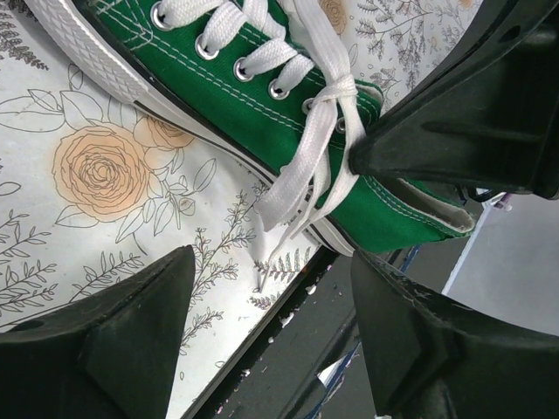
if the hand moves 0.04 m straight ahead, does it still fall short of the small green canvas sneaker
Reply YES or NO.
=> YES
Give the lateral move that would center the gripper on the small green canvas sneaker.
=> 0.009 m to the left
